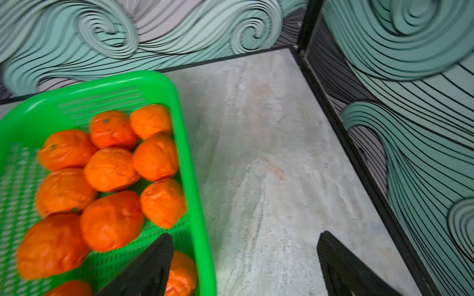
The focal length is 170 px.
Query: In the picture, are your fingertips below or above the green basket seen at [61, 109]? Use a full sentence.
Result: The fingertips appear below the green basket seen at [61, 109] in the picture.
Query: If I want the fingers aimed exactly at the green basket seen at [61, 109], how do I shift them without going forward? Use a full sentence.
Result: To center the green basket seen at [61, 109] on the tool axis, the gripper moves 12.3 inches left and 0.5 inches up.
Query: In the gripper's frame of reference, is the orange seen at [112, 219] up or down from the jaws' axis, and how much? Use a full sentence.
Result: For the arm to point straight at the orange seen at [112, 219], its up/down shift in gripper coordinates is 3.6 inches down.
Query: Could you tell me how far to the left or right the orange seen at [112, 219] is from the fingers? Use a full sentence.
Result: The TCP must translate sideways to align with the orange seen at [112, 219], by 6.9 inches left.
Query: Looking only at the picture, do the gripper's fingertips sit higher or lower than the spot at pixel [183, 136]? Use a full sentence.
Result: The gripper's fingertips are lower in the picture.
